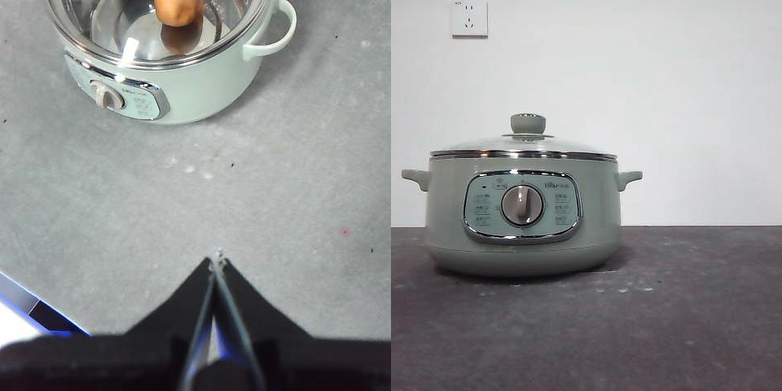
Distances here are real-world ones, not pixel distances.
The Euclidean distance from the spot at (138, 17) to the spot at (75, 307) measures 37.0cm.
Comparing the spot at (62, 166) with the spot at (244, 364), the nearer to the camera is the spot at (244, 364).
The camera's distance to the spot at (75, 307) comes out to 42.8cm.
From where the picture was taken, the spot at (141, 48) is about 48.0cm away.
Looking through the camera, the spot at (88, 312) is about 42.6cm away.
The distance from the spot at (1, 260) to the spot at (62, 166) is 13.0cm.
